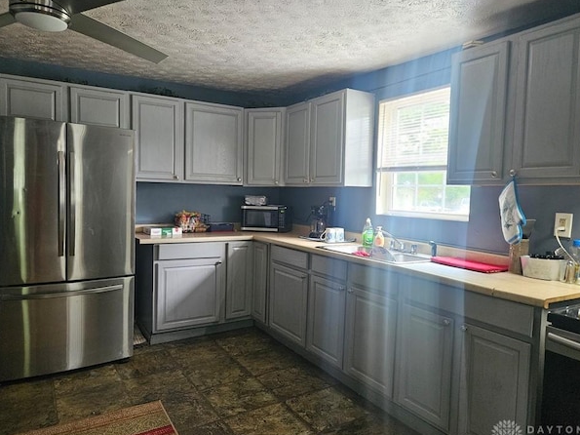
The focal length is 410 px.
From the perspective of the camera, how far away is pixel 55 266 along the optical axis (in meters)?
2.82

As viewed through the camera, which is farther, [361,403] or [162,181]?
[162,181]

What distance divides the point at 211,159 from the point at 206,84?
2.50ft

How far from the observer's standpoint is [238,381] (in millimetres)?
2839

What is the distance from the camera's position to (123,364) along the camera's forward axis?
10.2ft

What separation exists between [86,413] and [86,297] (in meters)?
0.82

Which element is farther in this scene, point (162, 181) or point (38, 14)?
point (162, 181)

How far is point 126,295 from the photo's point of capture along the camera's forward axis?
123 inches

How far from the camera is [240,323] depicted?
3.92 m

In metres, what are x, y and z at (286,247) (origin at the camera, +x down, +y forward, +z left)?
(0.24, 3.34, 0.03)

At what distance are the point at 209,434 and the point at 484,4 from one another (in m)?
2.72

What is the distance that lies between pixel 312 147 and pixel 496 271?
75.9 inches

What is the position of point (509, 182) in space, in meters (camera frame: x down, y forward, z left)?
(-0.18, 2.12, -1.15)

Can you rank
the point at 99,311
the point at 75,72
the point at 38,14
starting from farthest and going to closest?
the point at 75,72 > the point at 99,311 > the point at 38,14

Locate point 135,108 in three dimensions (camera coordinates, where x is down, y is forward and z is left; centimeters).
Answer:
(-95, 358, 136)

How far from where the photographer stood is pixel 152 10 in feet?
7.69

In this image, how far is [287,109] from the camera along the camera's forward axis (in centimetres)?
399

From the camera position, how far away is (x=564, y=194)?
2.12 m

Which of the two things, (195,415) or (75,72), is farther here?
(75,72)

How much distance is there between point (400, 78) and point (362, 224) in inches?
48.3

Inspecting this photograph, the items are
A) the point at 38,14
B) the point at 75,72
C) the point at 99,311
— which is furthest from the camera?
the point at 75,72

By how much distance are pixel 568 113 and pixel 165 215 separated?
3383 mm

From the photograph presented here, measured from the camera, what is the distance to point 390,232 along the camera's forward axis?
10.6 feet
